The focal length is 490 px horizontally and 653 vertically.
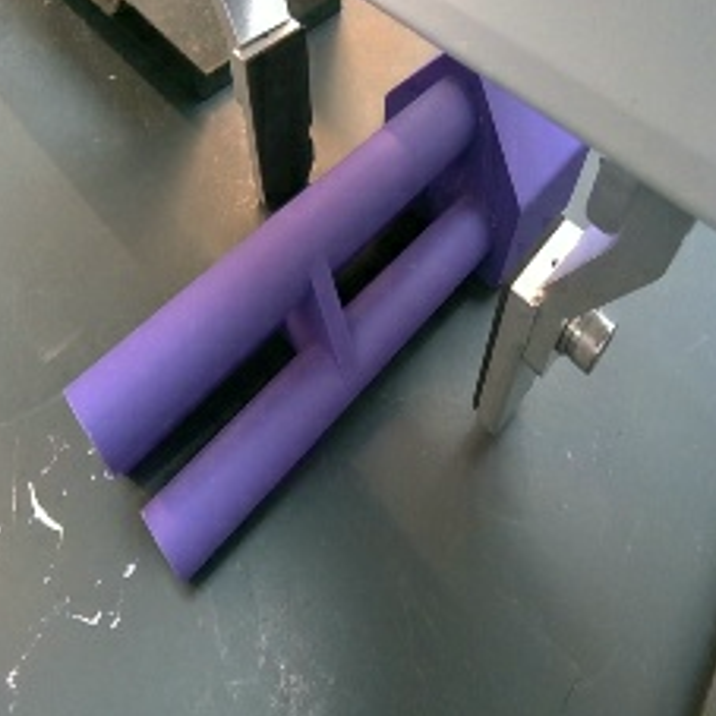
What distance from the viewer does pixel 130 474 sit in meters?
0.123

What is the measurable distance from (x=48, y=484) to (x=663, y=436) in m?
0.165

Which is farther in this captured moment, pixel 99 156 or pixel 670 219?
pixel 99 156

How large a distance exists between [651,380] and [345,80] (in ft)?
0.465

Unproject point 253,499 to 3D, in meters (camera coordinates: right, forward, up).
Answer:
(-0.024, 0.113, -0.025)

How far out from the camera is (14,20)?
207mm

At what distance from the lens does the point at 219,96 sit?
193 mm

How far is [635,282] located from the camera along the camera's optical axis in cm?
9.4

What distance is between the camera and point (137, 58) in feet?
0.658

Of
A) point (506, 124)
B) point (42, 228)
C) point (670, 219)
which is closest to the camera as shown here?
point (670, 219)

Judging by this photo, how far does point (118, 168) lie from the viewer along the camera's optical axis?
17.2 cm

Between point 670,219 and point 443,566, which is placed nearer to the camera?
point 670,219

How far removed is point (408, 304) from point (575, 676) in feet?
0.253

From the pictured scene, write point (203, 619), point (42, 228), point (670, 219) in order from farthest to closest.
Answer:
point (42, 228) > point (203, 619) > point (670, 219)

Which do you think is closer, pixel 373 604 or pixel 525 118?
pixel 373 604

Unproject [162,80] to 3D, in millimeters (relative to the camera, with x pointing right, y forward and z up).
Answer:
(-78, 195, 83)

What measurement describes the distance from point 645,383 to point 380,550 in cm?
9.0

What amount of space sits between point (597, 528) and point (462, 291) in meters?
0.065

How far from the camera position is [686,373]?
14.9 centimetres

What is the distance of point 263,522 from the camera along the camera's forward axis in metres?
0.120

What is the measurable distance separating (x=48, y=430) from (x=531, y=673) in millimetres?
127

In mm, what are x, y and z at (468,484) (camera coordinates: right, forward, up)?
(29, 128, -25)

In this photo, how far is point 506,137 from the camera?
0.131 metres
